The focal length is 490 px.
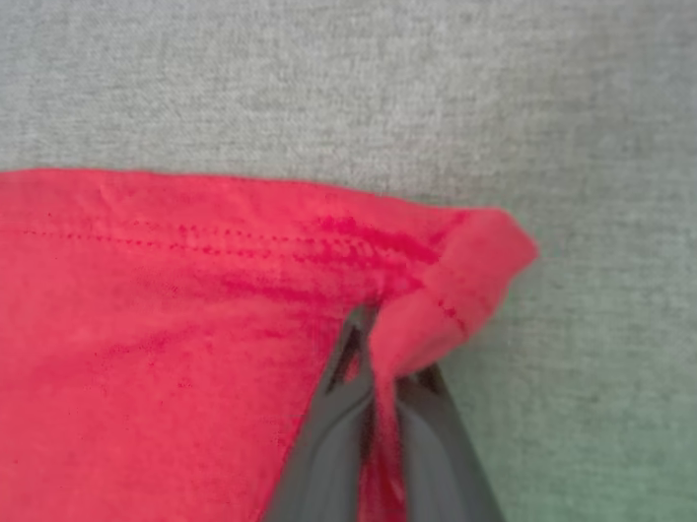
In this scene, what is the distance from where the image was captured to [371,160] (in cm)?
11.3

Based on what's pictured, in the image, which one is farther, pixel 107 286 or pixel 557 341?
pixel 107 286

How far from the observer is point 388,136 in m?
0.112

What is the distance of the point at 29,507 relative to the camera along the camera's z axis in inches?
4.30

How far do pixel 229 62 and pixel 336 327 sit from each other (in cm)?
7.3

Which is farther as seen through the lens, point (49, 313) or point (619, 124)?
point (49, 313)

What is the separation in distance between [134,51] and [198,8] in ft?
0.068

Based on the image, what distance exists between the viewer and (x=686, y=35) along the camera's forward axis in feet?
0.317

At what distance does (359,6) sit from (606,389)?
4.02 inches

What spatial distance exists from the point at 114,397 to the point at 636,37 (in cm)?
14.2

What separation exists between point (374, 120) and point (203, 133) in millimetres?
44

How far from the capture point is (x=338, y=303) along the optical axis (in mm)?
107

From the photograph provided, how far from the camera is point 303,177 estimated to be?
116mm

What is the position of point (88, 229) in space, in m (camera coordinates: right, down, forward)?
(-0.064, -0.008, 0.122)

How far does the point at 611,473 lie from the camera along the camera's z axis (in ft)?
0.300

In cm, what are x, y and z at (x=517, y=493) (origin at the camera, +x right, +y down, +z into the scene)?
(3.5, 4.8, 9.5)

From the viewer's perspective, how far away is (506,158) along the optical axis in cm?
10.5

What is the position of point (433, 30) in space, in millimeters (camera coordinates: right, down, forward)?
(19, -52, 111)

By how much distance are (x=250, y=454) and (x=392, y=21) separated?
0.103 metres

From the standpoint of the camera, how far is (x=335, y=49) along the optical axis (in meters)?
0.118

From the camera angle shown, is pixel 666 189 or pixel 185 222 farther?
pixel 185 222
